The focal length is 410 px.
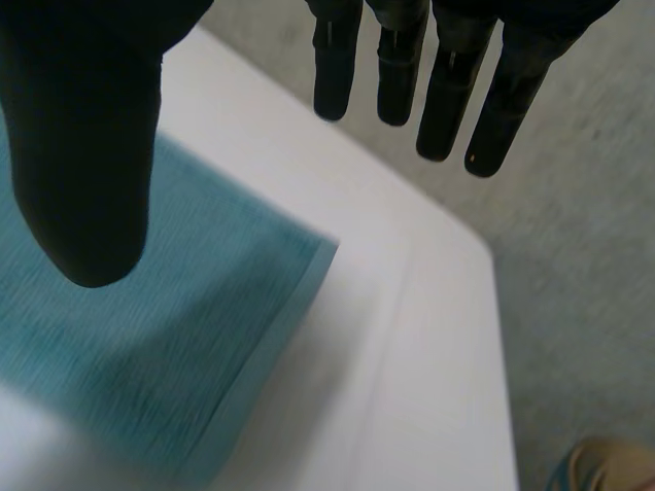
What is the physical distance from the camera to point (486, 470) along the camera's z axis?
297 mm

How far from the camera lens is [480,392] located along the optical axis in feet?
1.170

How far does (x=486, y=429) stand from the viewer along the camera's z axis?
0.327 metres

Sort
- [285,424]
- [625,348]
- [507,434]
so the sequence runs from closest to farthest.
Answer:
[285,424], [507,434], [625,348]

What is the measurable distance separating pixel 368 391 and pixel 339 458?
54 millimetres

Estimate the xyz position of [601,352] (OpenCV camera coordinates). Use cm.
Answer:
(45.6, 17.8, 67.4)

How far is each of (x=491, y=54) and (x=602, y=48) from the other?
12.9 cm

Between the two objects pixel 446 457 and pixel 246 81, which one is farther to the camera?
pixel 246 81

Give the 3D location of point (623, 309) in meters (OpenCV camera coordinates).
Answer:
(0.463, 0.100, 0.633)

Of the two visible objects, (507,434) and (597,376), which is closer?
(507,434)

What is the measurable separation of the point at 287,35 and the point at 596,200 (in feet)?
1.674

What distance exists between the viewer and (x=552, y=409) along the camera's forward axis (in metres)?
0.755

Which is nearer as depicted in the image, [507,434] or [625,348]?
[507,434]

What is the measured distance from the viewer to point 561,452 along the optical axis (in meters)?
0.793

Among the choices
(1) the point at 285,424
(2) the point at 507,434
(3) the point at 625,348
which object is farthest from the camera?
(3) the point at 625,348

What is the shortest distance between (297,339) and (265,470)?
0.084 m

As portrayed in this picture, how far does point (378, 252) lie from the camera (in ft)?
1.357

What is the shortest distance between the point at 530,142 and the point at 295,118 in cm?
33.6

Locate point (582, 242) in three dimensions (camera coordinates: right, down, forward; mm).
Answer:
(382, -5, 607)

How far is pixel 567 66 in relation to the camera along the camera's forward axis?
51.8 cm

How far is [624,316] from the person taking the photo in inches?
25.10

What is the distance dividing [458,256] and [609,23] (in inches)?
13.16

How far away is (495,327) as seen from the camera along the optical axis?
0.458 metres
